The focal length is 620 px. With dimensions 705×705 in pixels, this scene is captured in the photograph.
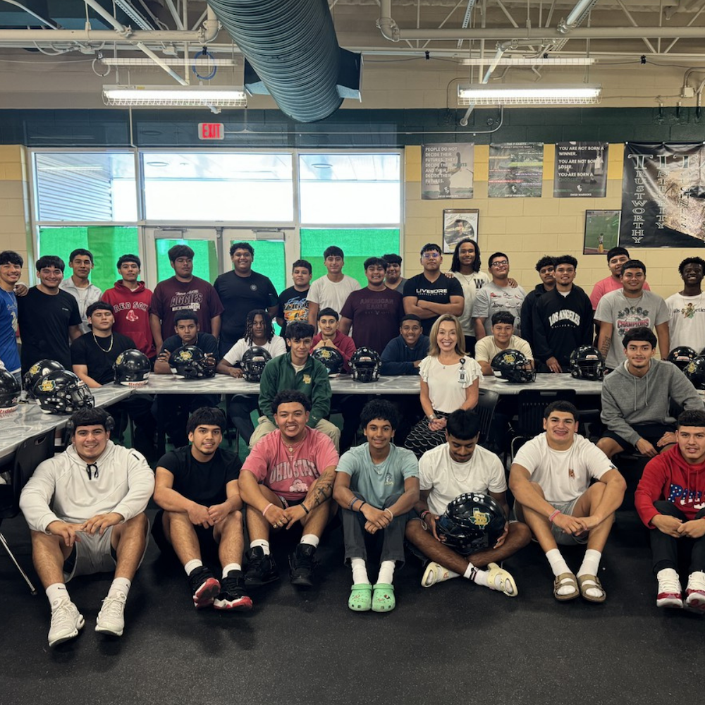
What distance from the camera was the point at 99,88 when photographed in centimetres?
881

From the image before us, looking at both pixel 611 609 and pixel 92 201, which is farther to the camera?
pixel 92 201

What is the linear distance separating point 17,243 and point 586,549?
8.65 metres

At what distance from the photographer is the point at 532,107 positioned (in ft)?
28.5

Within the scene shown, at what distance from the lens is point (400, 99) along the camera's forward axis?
28.7ft

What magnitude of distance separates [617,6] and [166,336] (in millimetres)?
6870

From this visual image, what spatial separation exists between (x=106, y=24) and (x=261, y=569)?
6363 millimetres

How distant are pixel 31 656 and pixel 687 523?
3.31 meters

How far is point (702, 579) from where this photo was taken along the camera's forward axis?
123 inches

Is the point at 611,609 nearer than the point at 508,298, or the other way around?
the point at 611,609

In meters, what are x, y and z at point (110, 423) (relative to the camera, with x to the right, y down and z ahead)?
(-1.38, 0.40, 3.53)

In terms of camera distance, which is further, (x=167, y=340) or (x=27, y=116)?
(x=27, y=116)

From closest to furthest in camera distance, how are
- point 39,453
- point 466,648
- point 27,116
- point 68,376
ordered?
point 466,648
point 39,453
point 68,376
point 27,116

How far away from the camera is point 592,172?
28.9 feet

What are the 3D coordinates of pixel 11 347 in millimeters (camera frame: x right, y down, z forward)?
(-2871, -45, 5238)

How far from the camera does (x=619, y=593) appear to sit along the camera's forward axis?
3.38 m

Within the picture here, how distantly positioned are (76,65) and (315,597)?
8399mm

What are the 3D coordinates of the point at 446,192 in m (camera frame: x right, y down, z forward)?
(1.34, -2.28, 8.88)

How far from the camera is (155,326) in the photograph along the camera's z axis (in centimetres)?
625

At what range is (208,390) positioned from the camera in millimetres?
5137

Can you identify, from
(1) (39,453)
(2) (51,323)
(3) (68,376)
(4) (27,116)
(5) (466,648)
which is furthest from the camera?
(4) (27,116)

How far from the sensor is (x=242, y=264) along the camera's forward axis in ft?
21.5

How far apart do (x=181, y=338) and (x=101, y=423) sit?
2.47 m
